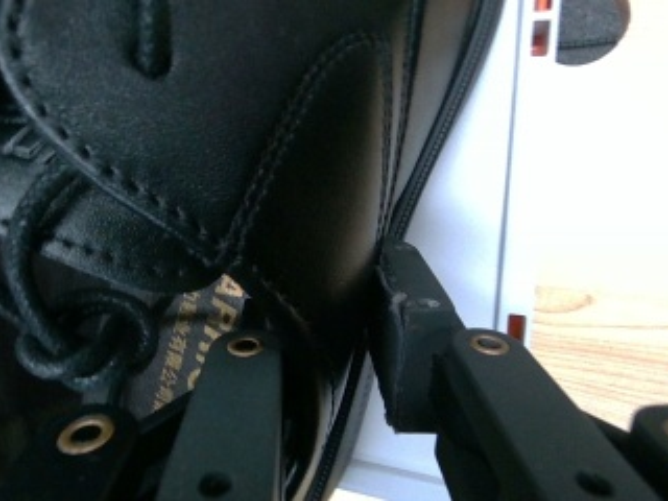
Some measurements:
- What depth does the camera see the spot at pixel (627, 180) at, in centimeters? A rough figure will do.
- Approximately 28 centimeters
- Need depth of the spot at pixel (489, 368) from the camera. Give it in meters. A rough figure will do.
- Approximately 0.07 meters
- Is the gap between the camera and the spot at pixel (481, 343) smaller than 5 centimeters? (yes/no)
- No
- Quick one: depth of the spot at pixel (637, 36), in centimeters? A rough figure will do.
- Approximately 27 centimeters
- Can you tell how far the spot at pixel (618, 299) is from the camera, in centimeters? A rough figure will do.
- Approximately 29 centimeters
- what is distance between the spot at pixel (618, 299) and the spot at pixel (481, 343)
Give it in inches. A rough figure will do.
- Approximately 10 inches
